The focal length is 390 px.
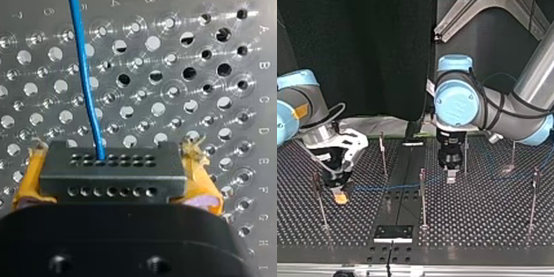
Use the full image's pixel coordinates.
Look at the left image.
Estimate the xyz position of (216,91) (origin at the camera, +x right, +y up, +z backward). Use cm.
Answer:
(5.1, 3.1, -26.1)

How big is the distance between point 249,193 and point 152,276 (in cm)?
22.7

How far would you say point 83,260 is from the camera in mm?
72

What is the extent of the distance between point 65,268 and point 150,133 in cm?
20.3

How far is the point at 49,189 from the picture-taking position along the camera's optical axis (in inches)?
4.26

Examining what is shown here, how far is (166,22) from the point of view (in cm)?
25.0

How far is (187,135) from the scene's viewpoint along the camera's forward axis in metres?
0.272

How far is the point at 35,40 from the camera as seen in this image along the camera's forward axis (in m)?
0.245

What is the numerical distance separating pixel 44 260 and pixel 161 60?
20.2 cm

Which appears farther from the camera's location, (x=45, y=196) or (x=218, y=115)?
(x=218, y=115)

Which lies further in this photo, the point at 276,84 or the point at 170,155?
the point at 276,84

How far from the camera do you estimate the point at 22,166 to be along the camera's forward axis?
26.6 cm

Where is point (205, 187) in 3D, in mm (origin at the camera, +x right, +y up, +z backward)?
(19, -14, -114)

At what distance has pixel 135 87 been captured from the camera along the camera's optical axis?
262 mm

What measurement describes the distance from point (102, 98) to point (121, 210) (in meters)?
0.183

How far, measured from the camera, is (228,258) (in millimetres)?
76

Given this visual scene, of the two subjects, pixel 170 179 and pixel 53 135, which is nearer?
pixel 170 179
